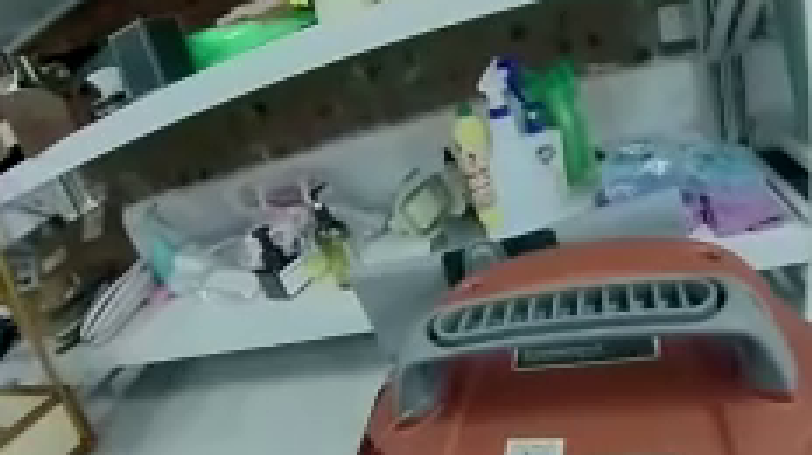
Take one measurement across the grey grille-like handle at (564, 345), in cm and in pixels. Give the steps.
Physical size ≈ 13.0 cm
Opposite edges: (400, 356), (777, 332)
Size in the image = √((777 - 400)² + (356 - 332)²) = 378 px
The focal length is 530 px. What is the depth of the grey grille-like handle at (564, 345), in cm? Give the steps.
Depth = focal length · physical size / size in the image = 530 · 13.0 / 378 = 18.2 cm
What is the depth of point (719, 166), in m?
0.78
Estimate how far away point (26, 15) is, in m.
1.13
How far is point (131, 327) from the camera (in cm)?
110.4
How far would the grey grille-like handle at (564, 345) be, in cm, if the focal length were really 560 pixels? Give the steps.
Depth = focal length · physical size / size in the image = 560 · 13.0 / 378 = 19.3 cm
